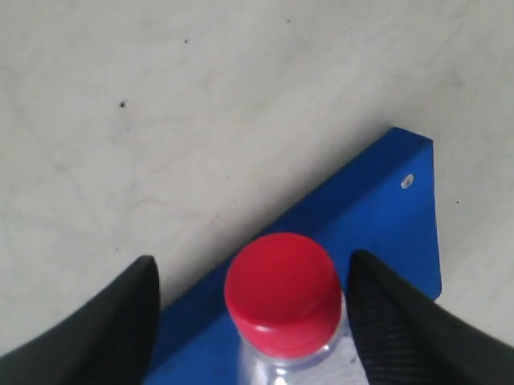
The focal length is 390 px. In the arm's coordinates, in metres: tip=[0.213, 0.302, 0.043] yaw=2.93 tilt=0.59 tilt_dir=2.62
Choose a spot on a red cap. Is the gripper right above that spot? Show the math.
Red cap: at (281, 293)
Where the gripper would land: (260, 286)
Offset right in the picture ≈ -0.003 m
Offset up in the picture ≈ 0.012 m
Picture right, in the arm's axes = (cos(yaw), sin(yaw)) = (cos(2.93), sin(2.93)) = (-0.978, 0.210)
Picture up, in the arm's axes = (-sin(yaw), cos(yaw)) = (-0.210, -0.978)
Move = offset right × picture right + offset up × picture up = -0.003 × (-0.978, 0.210) + 0.012 × (-0.210, -0.978) = (0.000, -0.012) m
New position = tip + move = (0.213, 0.302) + (0.000, -0.012) = (0.213, 0.290) m
Distance to move = √(0.000² + (-0.012)²) = 0.012 m
Lined up (within 0.02 m)? 0.012 < 0.02, so yes
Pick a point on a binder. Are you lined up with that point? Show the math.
Binder: at (385, 208)
Where the gripper would land: (260, 286)
Offset right in the picture ≈ 0.087 m
Offset up in the picture ≈ -0.016 m (as if seen from straight overhead; perspective puts the point's pixel above the landing spot)
Picture right, in the arm's axes = (cos(yaw), sin(yaw)) = (cos(2.93), sin(2.93)) = (-0.978, 0.210)
Picture up, in the arm's axes = (-sin(yaw), cos(yaw)) = (-0.210, -0.978)
Move = offset right × picture right + offset up × picture up = 0.087 × (-0.978, 0.210) + (-0.016) × (-0.210, -0.978) = (-0.082, 0.034) m
New position = tip + move = (0.213, 0.302) + (-0.082, 0.034) = (0.131, 0.336) m
Distance to move = √((-0.082)² + 0.034²) = 0.089 m
Lined up (within 0.02 m)? 0.089 ≥ 0.02, so no
